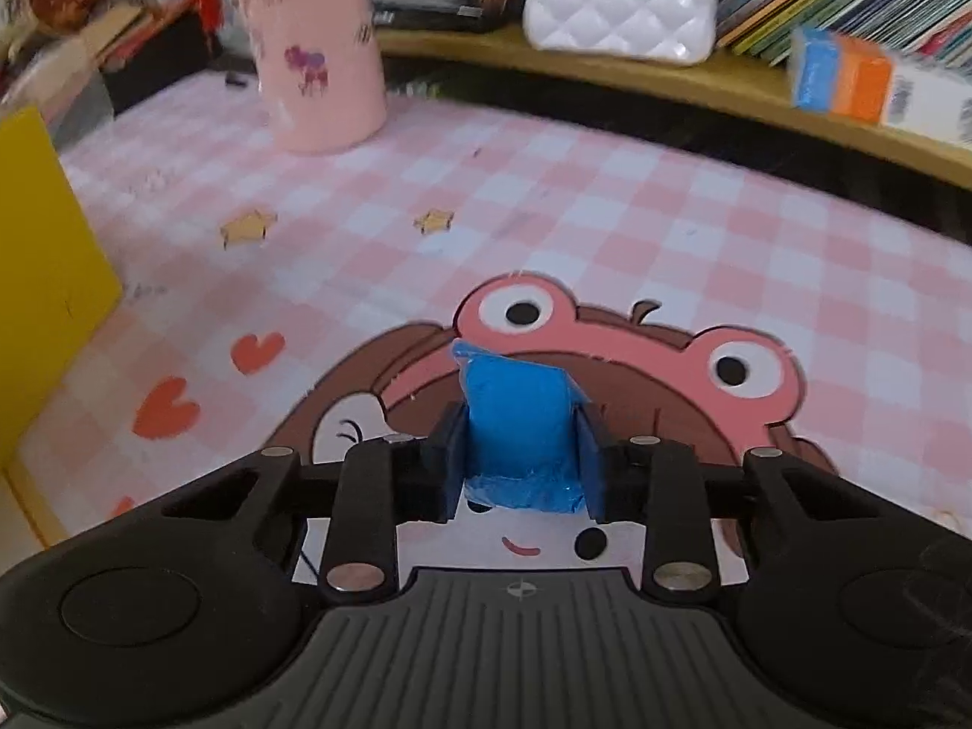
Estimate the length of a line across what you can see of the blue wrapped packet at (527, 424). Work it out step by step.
True span: about 3.7 cm
Edges: (524, 361), (533, 510)
Apparent span = sqrt((533 - 524)^2 + (510 - 361)^2) = 149 px
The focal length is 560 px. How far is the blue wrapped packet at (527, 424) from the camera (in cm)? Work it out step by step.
Distance = focal length * true span / apparent span = 560 * 3.7 / 149 = 13.9 cm
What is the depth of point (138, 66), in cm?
49.4
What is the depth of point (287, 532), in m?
0.073
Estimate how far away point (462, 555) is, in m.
0.153
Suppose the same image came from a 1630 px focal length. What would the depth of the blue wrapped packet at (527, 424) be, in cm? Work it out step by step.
Distance = focal length * true span / apparent span = 1630 * 3.7 / 149 = 40.5 cm
